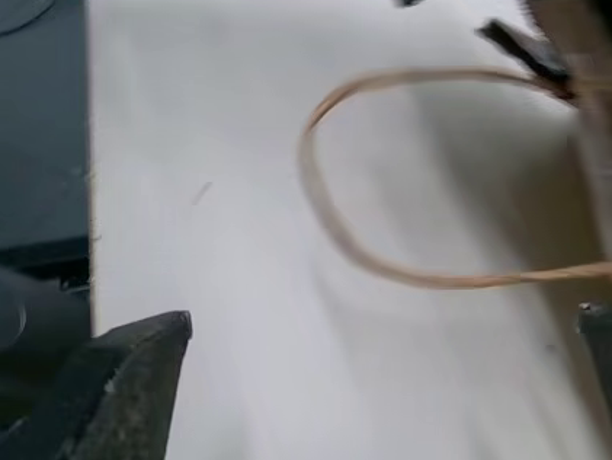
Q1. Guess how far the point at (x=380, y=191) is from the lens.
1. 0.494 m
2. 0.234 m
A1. 2. 0.234 m

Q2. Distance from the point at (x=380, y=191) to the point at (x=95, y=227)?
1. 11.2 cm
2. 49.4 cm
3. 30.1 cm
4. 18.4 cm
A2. 1. 11.2 cm

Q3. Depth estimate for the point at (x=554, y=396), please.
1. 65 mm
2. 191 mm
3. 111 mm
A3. 2. 191 mm

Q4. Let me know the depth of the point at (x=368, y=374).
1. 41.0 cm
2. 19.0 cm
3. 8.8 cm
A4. 2. 19.0 cm

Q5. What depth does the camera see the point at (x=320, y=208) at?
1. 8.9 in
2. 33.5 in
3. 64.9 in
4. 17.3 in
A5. 1. 8.9 in

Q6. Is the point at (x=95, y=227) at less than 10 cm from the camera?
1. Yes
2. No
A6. 2. No

